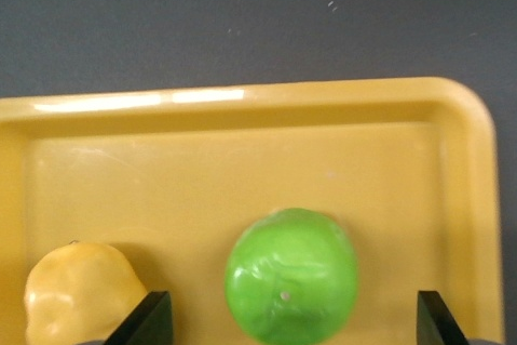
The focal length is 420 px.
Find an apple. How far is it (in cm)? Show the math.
Location: (290, 278)
Opposite edges: (228, 305), (355, 254)
Span in the image = sqrt((355 - 228)**2 + (305 - 254)**2) = 137 px
Actual span ~ 7.2 cm
Depth = focal length * actual span / span in the image = 420 * 7.2 / 137 = 22.1 cm
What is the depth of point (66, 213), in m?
0.285
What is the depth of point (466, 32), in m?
0.281
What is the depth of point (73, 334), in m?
0.220
